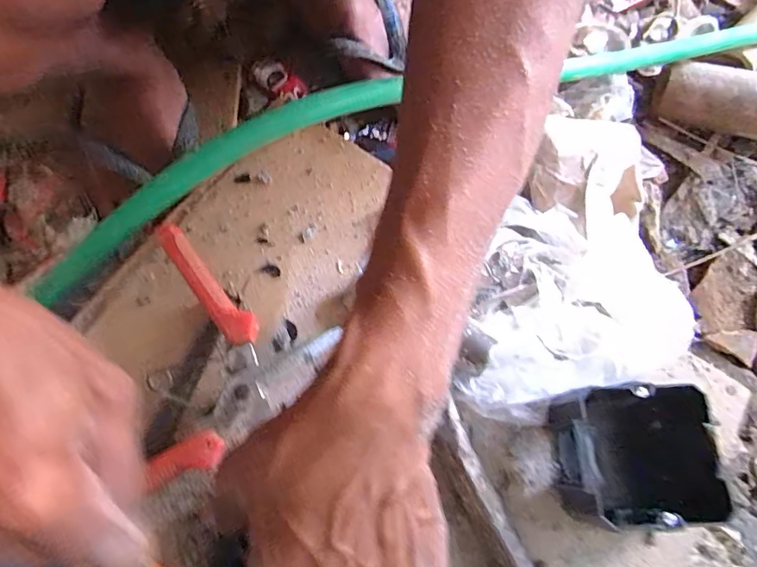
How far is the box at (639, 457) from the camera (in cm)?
25.2
